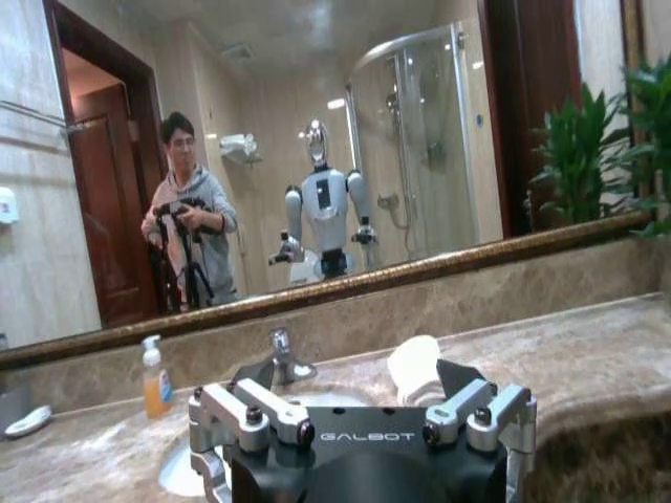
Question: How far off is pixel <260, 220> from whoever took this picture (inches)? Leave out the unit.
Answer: 109.6

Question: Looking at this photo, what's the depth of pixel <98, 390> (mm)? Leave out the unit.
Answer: 865

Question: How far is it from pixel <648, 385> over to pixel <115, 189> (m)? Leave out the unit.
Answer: 2.273

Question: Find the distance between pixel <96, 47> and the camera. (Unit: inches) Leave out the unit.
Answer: 65.8

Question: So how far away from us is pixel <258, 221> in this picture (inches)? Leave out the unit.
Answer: 109.6

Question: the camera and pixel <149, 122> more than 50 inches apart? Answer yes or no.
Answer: yes

